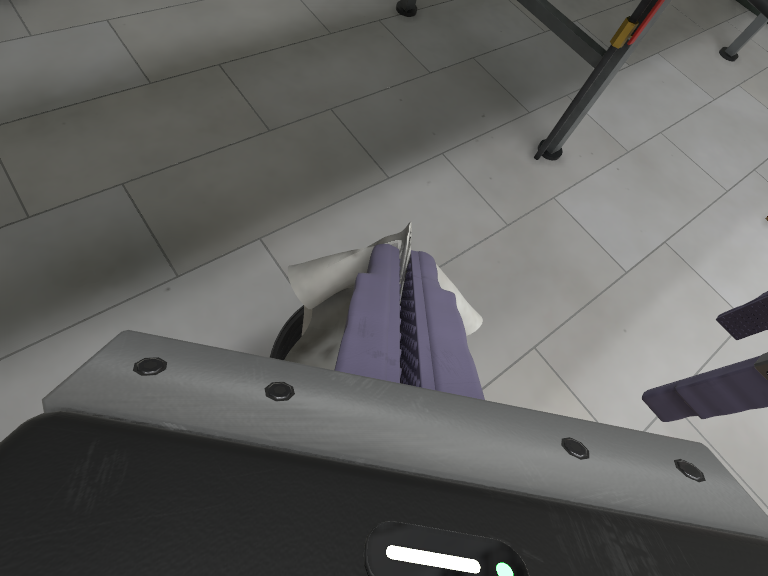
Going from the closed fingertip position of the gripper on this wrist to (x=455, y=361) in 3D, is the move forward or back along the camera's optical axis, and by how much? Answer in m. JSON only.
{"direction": "back", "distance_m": 0.079}

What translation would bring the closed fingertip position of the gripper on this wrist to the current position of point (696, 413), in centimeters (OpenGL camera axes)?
(20.7, -9.2, -10.0)

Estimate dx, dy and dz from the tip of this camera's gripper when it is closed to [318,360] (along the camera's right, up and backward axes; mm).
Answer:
(-36, -39, -3)

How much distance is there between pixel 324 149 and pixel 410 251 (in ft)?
3.108

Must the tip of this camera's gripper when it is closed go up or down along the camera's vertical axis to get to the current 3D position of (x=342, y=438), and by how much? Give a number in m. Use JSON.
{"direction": "down", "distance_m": 0.029}

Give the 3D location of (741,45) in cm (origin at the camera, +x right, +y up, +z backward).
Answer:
(132.8, 90.1, -155.3)

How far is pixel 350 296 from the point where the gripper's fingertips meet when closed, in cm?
3.1

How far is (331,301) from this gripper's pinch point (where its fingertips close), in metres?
0.041

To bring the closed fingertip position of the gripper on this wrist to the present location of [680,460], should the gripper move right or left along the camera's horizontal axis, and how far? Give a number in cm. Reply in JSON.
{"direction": "right", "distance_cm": 4.6}

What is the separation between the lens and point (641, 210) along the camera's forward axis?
115.1 centimetres

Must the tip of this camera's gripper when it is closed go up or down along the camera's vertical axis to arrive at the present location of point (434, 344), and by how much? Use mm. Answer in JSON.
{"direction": "down", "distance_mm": 22}

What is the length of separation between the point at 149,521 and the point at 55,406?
2.5 cm

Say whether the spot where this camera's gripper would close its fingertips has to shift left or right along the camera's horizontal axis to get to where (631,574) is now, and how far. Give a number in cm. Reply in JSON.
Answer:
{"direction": "right", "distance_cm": 2.4}

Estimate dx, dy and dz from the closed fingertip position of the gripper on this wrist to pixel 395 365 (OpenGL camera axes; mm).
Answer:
(-4, -25, 85)

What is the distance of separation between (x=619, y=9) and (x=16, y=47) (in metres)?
1.970

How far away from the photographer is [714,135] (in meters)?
1.367

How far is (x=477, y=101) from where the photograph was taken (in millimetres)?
1232

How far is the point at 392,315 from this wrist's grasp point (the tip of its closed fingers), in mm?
64

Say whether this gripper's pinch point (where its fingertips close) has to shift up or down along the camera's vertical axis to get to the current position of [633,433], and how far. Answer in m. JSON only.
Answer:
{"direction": "down", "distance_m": 0.034}

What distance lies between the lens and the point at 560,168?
1.168m
